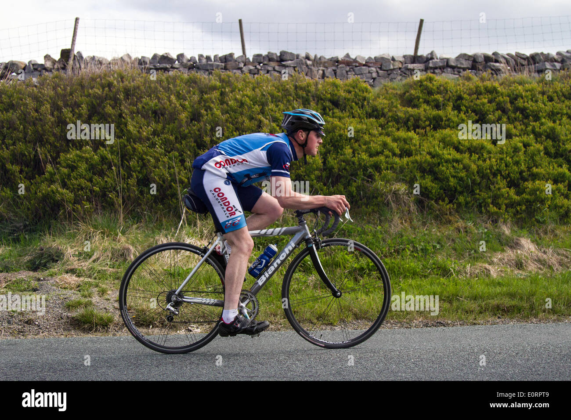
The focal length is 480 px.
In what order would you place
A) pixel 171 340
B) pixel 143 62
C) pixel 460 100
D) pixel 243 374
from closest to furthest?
pixel 243 374
pixel 171 340
pixel 460 100
pixel 143 62

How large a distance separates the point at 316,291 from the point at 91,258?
4.30 metres

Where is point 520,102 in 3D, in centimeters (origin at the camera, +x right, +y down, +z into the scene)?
(571, -261, 1180)

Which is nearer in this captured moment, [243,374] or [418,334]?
[243,374]

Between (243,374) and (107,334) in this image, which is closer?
(243,374)

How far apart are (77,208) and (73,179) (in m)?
0.66

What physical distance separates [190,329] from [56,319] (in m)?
1.82

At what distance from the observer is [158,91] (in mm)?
11180

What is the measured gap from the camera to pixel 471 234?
8.63 meters

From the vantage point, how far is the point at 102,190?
960 centimetres

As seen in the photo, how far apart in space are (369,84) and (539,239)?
8.21 m

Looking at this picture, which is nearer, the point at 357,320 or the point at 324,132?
the point at 357,320

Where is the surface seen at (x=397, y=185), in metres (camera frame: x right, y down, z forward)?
(2.20, -0.49, 9.52)

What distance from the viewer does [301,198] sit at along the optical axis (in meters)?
4.18

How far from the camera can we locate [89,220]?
909cm

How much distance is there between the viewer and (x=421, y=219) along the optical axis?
30.1 ft

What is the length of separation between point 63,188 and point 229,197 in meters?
6.71

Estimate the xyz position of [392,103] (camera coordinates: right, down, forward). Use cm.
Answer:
(258, -257, 1169)

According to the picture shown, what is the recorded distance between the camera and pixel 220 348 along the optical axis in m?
4.66

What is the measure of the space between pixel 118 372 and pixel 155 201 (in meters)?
5.96

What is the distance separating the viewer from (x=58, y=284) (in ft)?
21.7

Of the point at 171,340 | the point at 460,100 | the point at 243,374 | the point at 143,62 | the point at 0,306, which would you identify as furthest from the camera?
the point at 143,62
